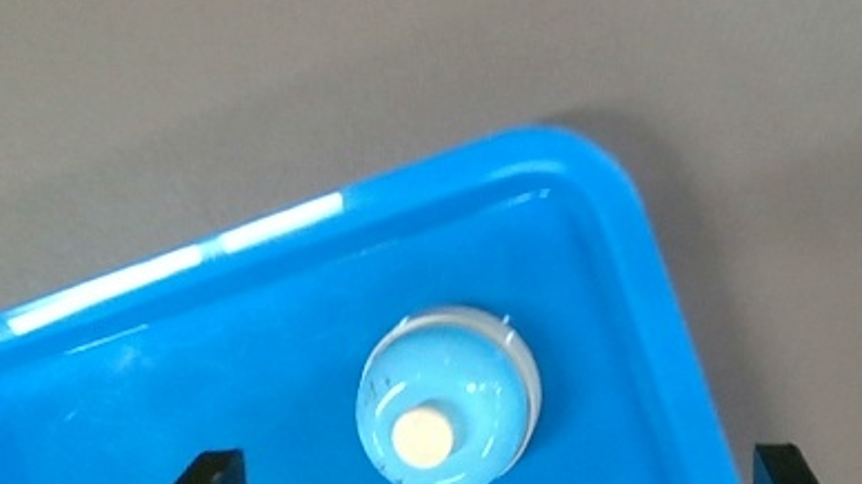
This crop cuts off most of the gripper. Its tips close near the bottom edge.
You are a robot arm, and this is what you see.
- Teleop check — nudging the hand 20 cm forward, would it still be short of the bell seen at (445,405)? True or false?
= false
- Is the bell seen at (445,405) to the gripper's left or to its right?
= left
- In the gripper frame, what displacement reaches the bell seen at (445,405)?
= left: 2.4 cm, down: 3.7 cm, forward: 11.4 cm
